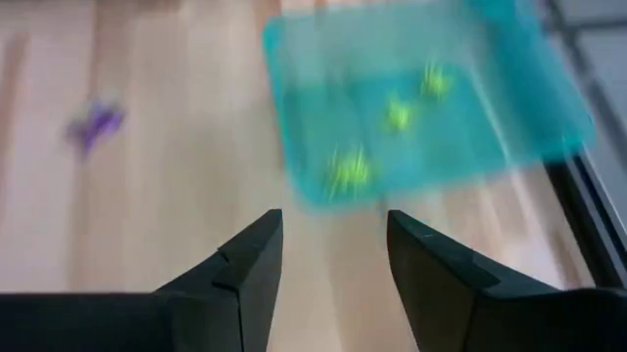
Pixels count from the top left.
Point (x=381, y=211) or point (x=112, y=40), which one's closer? Point (x=381, y=211), it seems.
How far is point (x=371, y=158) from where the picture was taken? 24.1 centimetres, roughly.
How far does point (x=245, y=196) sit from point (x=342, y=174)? Roughly 7.2 centimetres in a straight line.
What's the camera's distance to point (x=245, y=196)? Maybe 22.8 centimetres.
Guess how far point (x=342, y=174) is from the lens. About 23.5 centimetres from the camera.
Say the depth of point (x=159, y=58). Maybe 26.6 centimetres.
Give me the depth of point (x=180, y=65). 26.4 centimetres, roughly.
